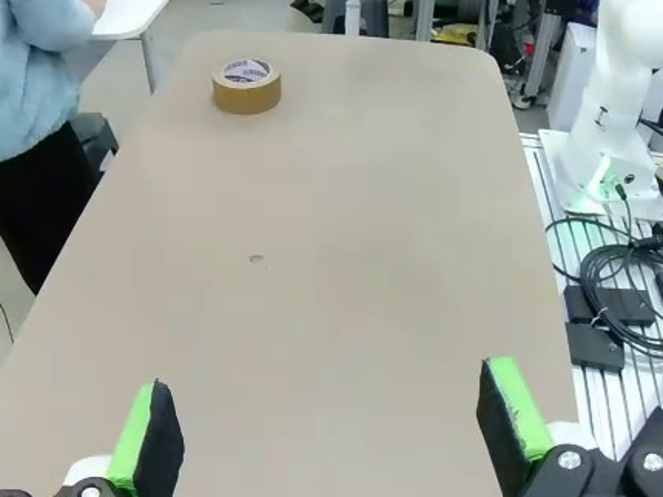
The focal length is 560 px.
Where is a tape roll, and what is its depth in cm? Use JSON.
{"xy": [247, 84], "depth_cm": 81.9}
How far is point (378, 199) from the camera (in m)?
0.706
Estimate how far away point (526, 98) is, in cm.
247.3
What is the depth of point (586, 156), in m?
0.887
